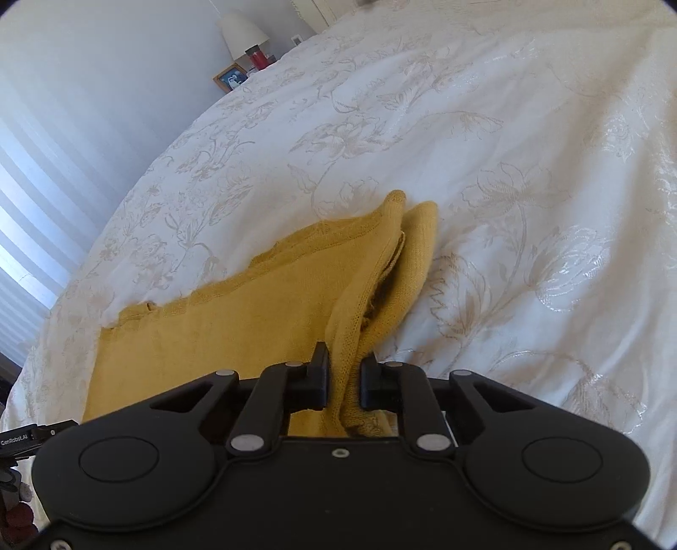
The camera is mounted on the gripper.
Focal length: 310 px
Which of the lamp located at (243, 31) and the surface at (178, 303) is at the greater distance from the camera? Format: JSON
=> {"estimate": "lamp located at (243, 31)"}
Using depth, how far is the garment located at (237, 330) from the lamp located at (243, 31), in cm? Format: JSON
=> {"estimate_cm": 159.8}
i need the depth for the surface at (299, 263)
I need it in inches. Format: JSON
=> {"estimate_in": 8.5}
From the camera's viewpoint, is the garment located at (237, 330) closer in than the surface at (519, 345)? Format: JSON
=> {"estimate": false}
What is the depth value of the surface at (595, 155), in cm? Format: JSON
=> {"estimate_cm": 16.2}
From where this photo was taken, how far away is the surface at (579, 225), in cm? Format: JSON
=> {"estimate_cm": 15.1}
